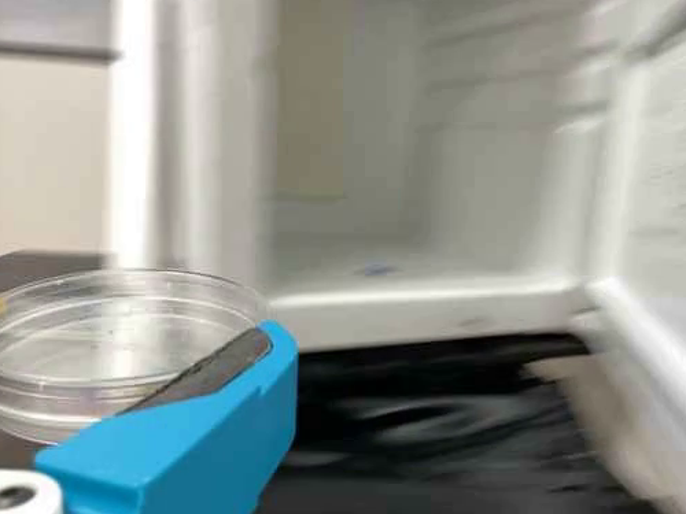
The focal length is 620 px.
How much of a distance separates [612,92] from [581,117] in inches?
1.30

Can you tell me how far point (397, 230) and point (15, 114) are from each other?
63.7cm

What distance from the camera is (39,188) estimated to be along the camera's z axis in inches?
38.78

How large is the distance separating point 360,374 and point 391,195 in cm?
30.9

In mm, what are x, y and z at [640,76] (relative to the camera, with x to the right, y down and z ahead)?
(208, -126, 431)

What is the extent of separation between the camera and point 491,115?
59.4cm

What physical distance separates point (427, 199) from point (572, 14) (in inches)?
9.12

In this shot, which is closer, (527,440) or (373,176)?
(527,440)

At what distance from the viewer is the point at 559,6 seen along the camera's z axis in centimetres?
52.8

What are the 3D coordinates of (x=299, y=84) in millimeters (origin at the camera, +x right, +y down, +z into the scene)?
(-44, -178, 646)

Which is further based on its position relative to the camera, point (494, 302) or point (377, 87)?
point (377, 87)

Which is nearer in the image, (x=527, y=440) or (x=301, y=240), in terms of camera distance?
(x=527, y=440)

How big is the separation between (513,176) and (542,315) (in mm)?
147

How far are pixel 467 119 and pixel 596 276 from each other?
0.722 ft

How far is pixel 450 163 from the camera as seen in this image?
64.0 cm

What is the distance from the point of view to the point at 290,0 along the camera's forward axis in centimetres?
63.4

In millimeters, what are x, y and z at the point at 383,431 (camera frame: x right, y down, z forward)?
(28, 120, 424)

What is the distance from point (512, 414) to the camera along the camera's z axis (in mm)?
447

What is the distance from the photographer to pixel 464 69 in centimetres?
62.4

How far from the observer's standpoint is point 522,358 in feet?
1.56

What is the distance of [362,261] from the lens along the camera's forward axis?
54.1cm
